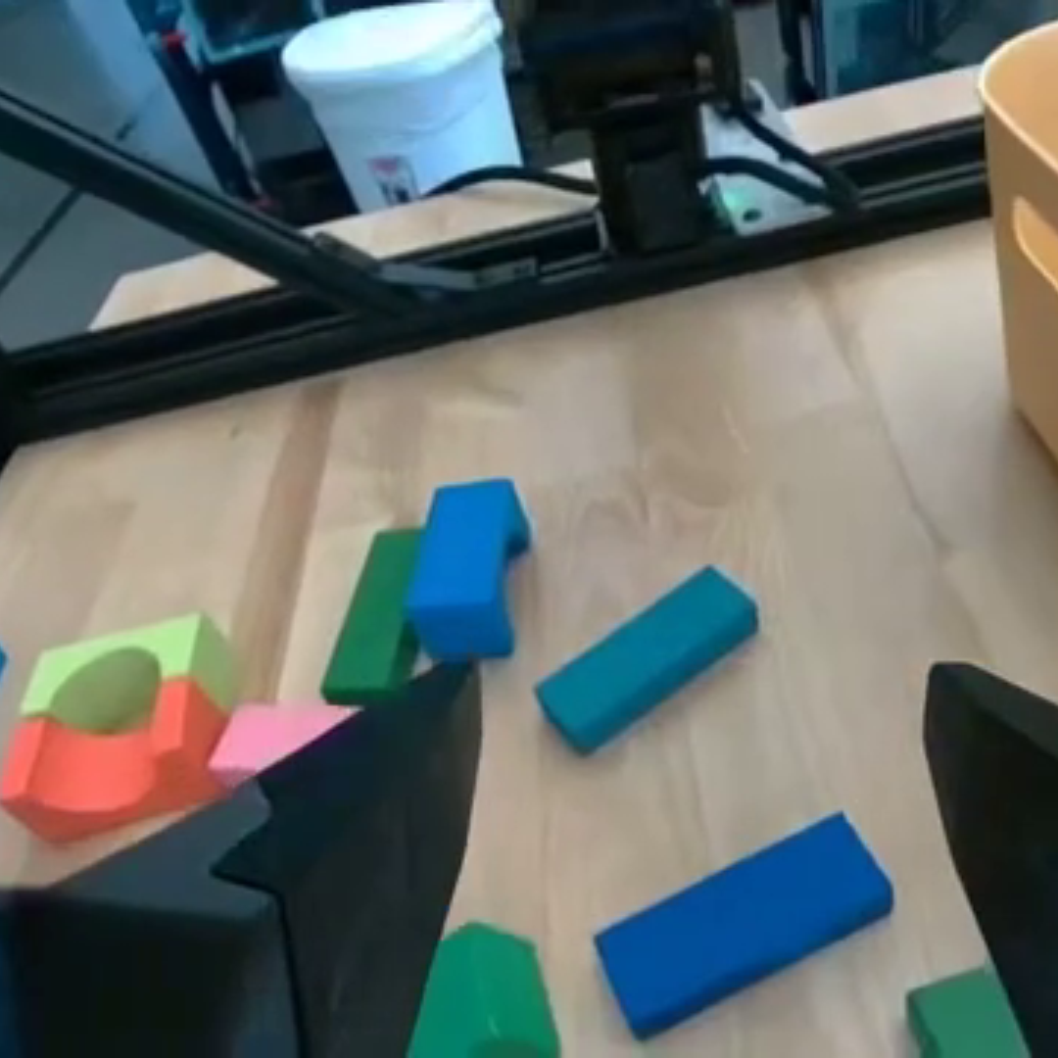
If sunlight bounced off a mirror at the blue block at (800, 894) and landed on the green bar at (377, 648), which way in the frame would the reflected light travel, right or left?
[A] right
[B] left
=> [B] left
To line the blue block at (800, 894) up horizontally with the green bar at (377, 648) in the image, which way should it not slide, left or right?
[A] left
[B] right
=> [B] right
